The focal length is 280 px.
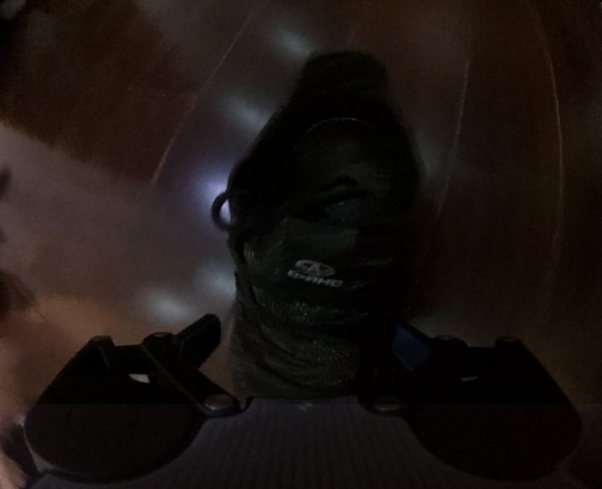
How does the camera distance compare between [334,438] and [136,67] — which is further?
[136,67]

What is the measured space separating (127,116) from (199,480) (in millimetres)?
401

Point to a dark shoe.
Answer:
[316, 272]

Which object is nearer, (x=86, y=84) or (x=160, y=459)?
(x=160, y=459)

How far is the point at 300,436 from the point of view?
0.153ft

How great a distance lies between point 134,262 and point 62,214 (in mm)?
167

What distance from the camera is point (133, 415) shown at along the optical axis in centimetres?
4.7

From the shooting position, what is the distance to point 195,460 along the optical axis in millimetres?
38

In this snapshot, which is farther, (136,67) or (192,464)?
(136,67)

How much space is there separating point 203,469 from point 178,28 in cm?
49.2

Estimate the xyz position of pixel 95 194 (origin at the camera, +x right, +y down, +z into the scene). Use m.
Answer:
(-0.263, -0.067, 0.296)

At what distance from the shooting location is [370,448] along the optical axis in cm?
4.3

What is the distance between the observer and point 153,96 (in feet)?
0.980

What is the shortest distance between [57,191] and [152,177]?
197mm

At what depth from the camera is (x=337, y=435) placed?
47 mm

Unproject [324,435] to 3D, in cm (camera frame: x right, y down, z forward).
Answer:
(0.5, 3.7, 4.7)

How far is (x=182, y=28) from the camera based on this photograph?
31.2 centimetres

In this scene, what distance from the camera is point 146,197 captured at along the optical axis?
28.5 centimetres
